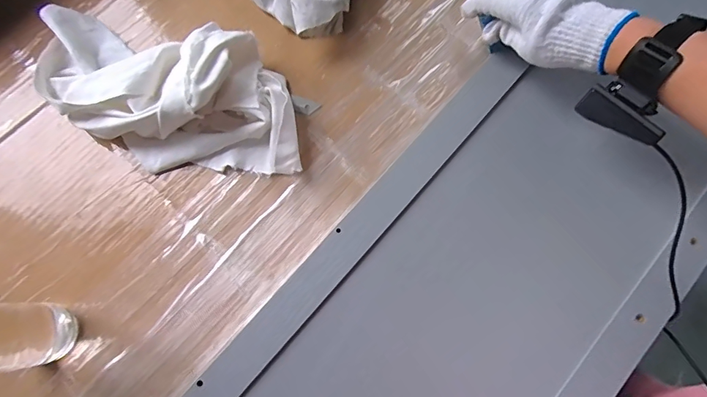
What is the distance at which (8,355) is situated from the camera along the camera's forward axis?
338 mm

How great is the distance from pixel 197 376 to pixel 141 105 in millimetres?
274

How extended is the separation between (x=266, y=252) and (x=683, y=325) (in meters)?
1.316

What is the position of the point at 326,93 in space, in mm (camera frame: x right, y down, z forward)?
(-31, -122, 488)

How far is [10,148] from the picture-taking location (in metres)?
0.467

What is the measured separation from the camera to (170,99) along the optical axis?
16.21 inches

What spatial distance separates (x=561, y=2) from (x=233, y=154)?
0.346 m

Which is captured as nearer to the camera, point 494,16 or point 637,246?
point 494,16

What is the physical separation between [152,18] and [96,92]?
130 millimetres

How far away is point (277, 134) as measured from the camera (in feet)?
1.422

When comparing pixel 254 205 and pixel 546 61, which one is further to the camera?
pixel 254 205

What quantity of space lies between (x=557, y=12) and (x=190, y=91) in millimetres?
340

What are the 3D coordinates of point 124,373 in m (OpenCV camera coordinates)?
(-0.221, 0.169, 0.410)

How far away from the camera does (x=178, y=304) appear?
1.401 ft

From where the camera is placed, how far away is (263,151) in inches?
17.82

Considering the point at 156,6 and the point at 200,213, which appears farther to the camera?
the point at 156,6

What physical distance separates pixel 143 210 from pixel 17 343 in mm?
155

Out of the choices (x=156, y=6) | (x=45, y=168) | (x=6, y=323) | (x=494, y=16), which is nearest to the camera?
(x=6, y=323)

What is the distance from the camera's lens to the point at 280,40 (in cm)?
49.6

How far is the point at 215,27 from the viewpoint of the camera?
43.0 centimetres

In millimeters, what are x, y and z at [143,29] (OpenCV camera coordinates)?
(-249, -201, 500)

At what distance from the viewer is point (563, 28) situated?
370mm

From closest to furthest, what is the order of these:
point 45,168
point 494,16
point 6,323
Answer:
point 6,323 < point 494,16 < point 45,168
